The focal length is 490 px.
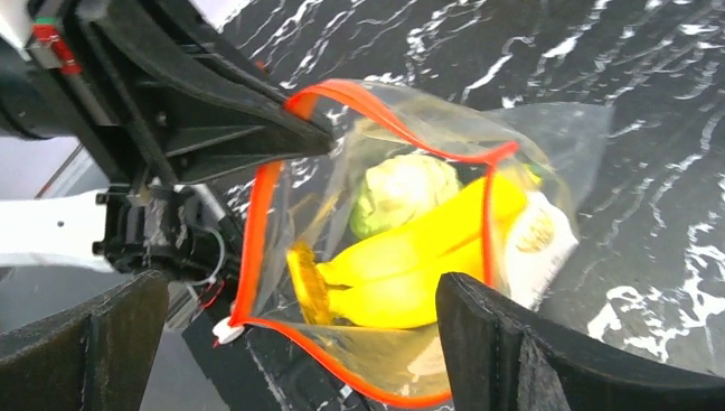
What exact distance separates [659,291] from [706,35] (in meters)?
0.22

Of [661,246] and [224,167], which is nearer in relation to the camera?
[224,167]

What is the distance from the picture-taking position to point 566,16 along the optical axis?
47.6 cm

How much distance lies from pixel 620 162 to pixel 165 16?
0.37m

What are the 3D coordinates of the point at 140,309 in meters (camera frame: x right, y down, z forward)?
(-0.059, 0.028, 0.124)

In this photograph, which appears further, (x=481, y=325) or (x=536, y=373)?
(x=481, y=325)

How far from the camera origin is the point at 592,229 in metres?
0.41

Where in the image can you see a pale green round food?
(403, 187)

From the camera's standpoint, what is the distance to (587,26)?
18.35 inches

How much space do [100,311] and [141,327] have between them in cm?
2.6

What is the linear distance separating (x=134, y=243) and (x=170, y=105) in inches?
9.29

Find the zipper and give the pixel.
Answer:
(387, 397)

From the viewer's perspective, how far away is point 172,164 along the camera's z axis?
22.7 cm

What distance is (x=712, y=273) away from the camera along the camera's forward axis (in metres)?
0.37

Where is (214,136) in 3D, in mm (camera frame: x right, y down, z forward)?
(-69, -32, 223)

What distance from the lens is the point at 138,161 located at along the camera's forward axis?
22.4 centimetres

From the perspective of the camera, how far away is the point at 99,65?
0.17m

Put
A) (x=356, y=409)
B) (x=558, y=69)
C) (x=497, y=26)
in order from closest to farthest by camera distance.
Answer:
(x=356, y=409)
(x=558, y=69)
(x=497, y=26)

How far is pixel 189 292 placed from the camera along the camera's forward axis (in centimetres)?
53.4
